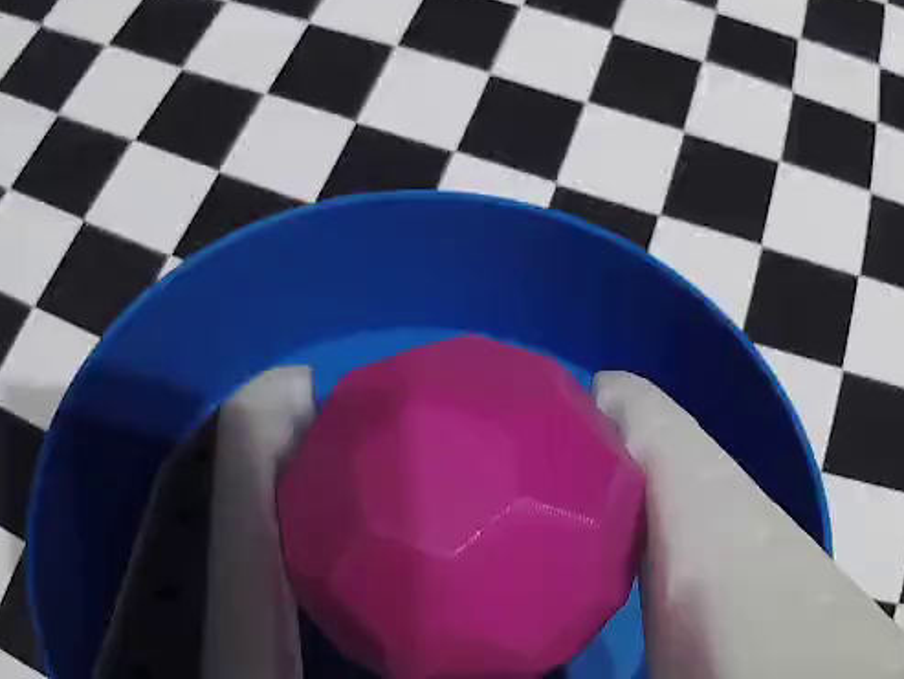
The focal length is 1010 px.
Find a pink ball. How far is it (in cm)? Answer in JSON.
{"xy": [463, 522], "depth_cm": 8.1}
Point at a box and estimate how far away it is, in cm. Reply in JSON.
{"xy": [420, 239], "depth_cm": 14.8}
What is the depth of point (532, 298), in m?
0.16
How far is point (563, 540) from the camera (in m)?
0.08
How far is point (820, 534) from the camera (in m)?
0.12
